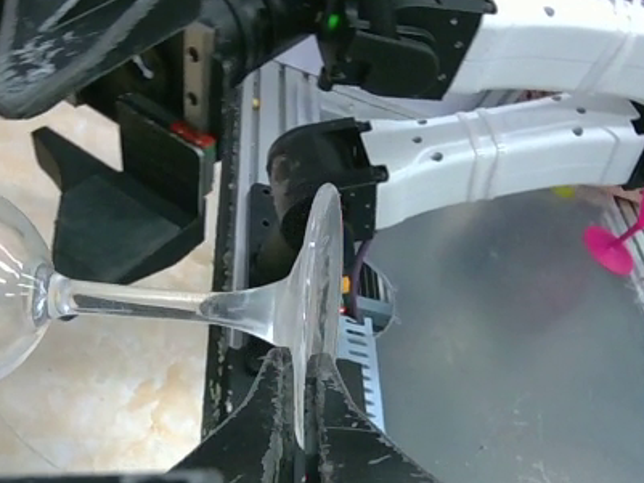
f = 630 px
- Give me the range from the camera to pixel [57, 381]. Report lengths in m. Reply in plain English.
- In this image, the depth of pixel [57, 381] is roughly 0.399 m.
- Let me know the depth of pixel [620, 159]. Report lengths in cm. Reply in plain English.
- Pixel [620, 159] lies at roughly 44.0 cm from the camera.
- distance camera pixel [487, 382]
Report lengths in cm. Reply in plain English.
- The distance from the camera to pixel [487, 382] is 56.2 cm.
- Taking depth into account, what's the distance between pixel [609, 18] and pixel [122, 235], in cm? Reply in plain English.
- The actual distance between pixel [609, 18] and pixel [122, 235] is close to 28.7 cm.
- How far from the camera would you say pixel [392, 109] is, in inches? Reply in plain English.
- The range from the camera to pixel [392, 109] is 30.3 in.
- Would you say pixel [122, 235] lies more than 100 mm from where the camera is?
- yep
